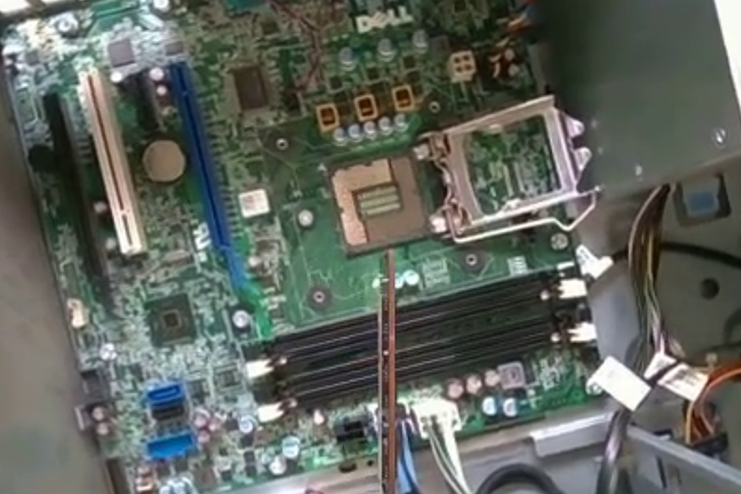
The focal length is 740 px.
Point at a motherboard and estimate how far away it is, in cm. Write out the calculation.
Position in the image: (236, 139)
Endpoints: (51, 253), (562, 144)
Apparent size = √((562 − 51)² + (253 − 144)²) = 522 px
Physical size ≈ 24.4 cm
Depth = focal length × physical size / apparent size = 740 × 24.4 / 522 = 34.6 cm
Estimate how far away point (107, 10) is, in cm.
35.1
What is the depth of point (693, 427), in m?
0.345
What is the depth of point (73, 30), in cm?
34.9
